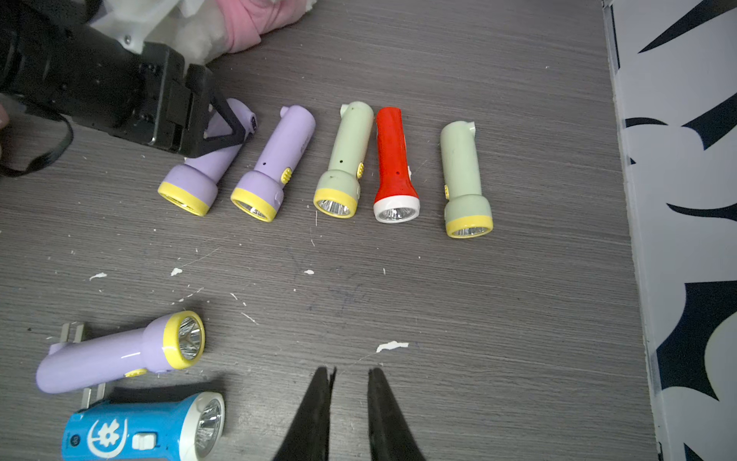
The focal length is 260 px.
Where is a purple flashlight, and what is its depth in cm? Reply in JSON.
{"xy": [257, 196], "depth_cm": 24.3}
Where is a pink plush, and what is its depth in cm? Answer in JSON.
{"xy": [254, 18], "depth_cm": 27.2}
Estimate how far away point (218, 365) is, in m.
0.251
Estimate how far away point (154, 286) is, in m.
0.263
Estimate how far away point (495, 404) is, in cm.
25.5
